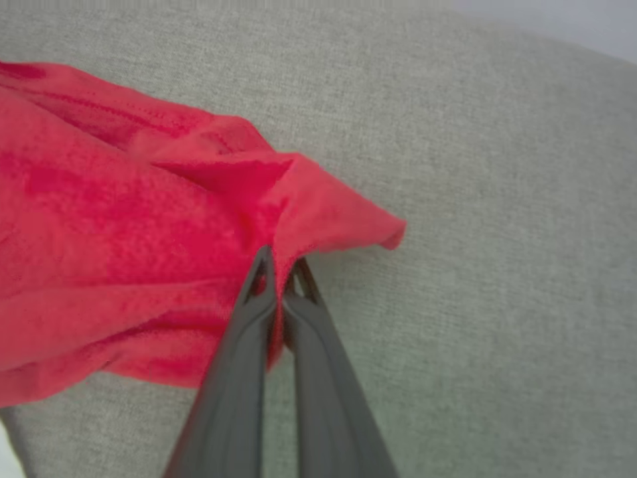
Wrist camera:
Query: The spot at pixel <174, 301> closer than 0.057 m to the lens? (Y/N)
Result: N.
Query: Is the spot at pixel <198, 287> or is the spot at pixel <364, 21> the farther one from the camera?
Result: spot at pixel <364, 21>
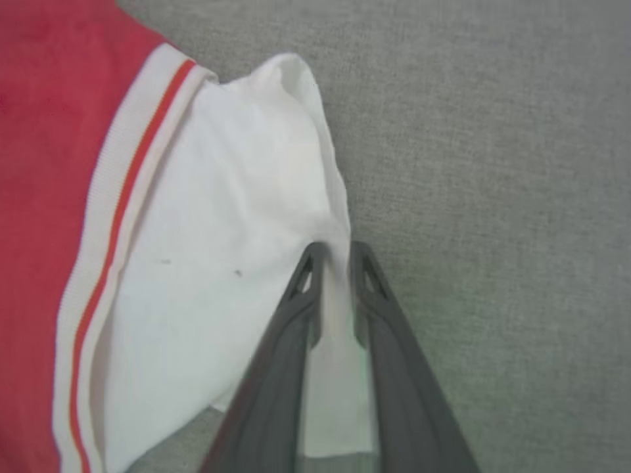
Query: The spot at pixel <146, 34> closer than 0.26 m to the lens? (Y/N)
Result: Y.
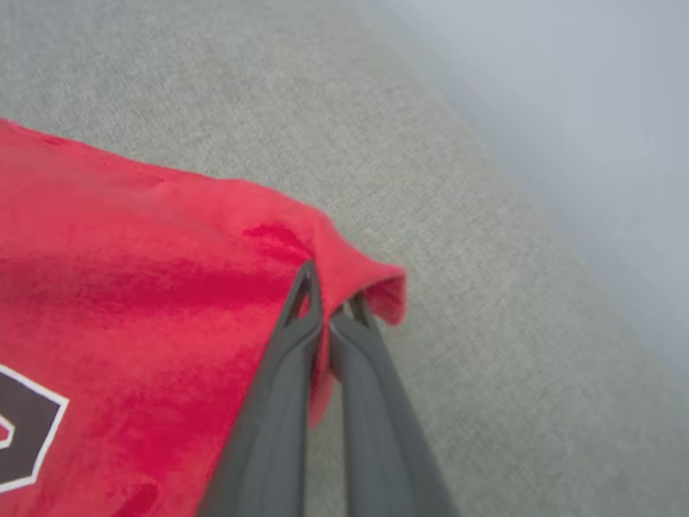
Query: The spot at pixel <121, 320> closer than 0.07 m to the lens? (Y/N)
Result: N.
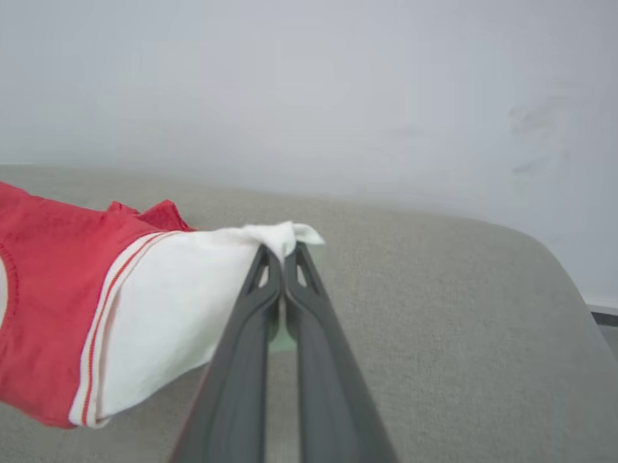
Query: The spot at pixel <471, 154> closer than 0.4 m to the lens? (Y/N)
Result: N.
